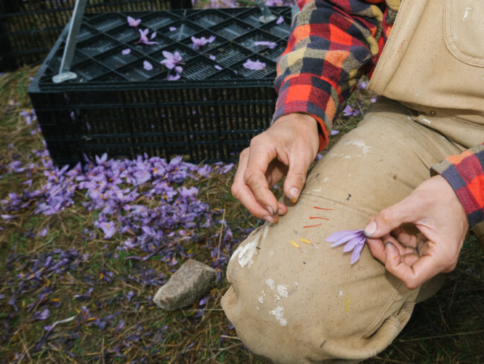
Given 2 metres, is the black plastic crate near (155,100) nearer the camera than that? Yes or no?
yes
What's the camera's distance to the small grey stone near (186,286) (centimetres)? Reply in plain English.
From the viewpoint of this photo, the small grey stone near (186,286) is 91 centimetres away.
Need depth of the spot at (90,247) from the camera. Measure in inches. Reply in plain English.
The estimated depth of the spot at (90,247) from the camera is 40 inches.
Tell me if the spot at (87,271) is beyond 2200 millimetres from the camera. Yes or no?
no
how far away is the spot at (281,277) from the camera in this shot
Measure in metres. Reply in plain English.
The spot at (281,277) appears at a camera distance of 0.66 metres.
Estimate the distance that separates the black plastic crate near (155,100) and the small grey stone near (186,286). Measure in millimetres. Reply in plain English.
The black plastic crate near (155,100) and the small grey stone near (186,286) are 348 millimetres apart.
